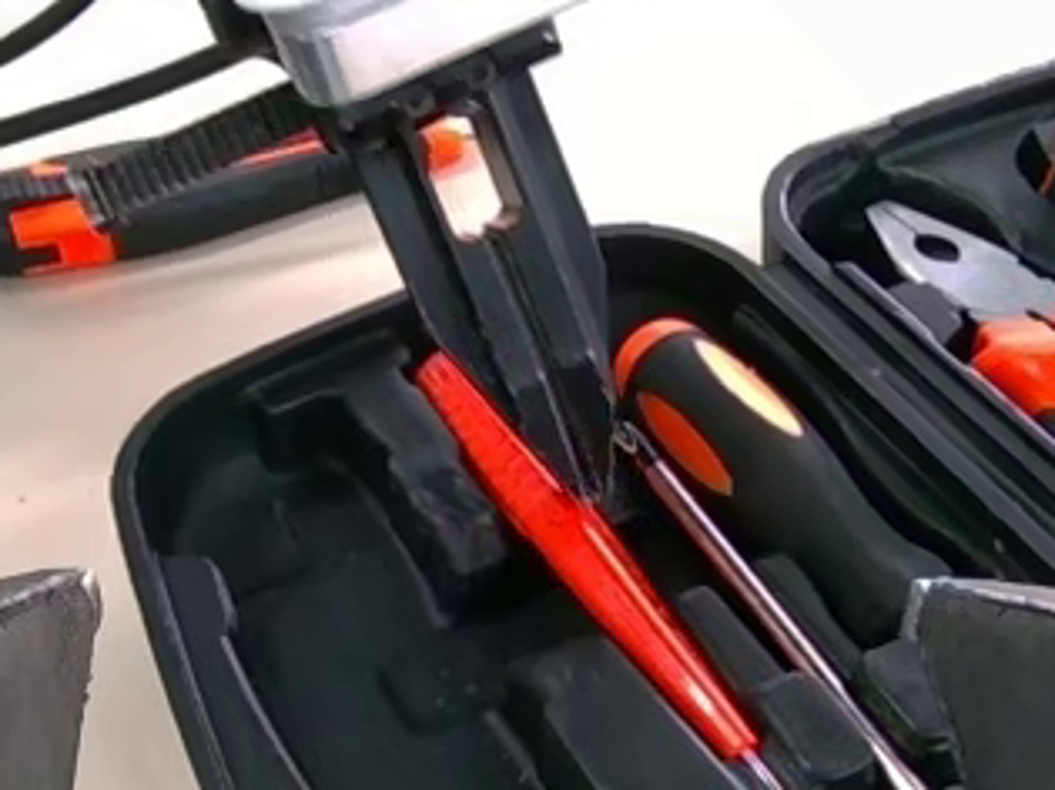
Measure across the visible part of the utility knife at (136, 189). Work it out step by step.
Physical span ≈ 2.6 cm
Opposite edges: (123, 146), (156, 254)
Span in the image = sqrt((156 - 123)^2 + (254 - 146)^2) = 113 px
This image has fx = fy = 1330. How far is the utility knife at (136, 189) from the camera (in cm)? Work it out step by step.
Depth = focal length * physical span / span in the image = 1330 * 2.6 / 113 = 30.6 cm
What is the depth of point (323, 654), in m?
0.23
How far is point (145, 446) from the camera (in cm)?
23.2
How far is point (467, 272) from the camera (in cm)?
21.7
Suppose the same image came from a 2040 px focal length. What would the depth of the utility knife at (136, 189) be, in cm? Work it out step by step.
Depth = focal length * physical span / span in the image = 2040 * 2.6 / 113 = 46.9 cm
